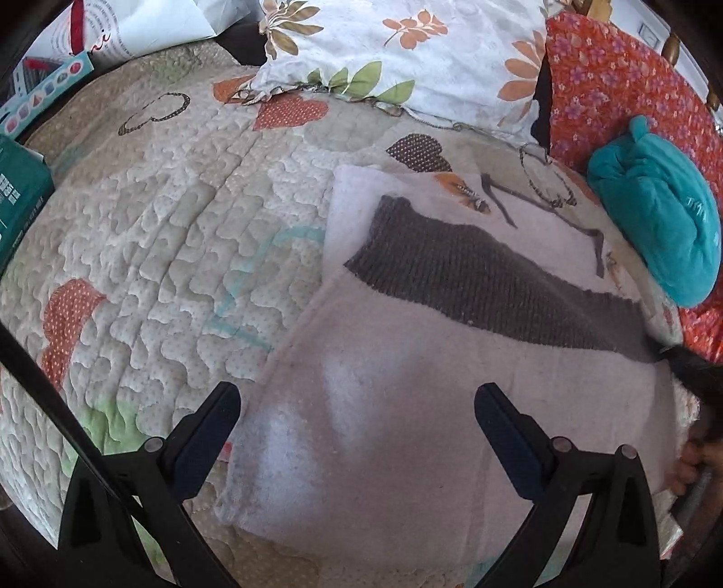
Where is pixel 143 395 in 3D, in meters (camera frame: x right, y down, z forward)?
(-0.123, 0.052, 0.118)

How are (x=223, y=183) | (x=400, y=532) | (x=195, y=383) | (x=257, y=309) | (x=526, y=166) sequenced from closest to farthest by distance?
(x=400, y=532)
(x=195, y=383)
(x=257, y=309)
(x=223, y=183)
(x=526, y=166)

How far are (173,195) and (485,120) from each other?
385mm

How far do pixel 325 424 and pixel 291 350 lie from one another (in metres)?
0.040

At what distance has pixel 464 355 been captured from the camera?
144 millimetres

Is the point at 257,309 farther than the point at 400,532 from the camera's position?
Yes

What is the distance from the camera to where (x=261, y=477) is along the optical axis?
0.108 meters

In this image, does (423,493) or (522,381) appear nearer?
(423,493)

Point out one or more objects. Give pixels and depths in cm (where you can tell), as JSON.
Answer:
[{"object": "floral pillow", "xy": [407, 50]}, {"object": "dark ribbed band", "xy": [497, 276]}, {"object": "pale fleece garment", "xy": [384, 407], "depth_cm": 12.9}, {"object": "orange flowered cushion", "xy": [619, 86]}]

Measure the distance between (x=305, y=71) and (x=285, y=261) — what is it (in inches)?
11.12

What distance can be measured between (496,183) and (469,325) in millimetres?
205

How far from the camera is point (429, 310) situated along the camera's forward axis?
15.4 centimetres

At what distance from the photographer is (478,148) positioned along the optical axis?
28.9 centimetres

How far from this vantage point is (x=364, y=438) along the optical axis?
4.81 inches

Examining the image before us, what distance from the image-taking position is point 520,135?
0.309 meters

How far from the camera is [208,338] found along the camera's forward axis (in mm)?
147

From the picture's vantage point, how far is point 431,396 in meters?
0.133

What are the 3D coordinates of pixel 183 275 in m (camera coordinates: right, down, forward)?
(-0.118, -0.019, 0.161)
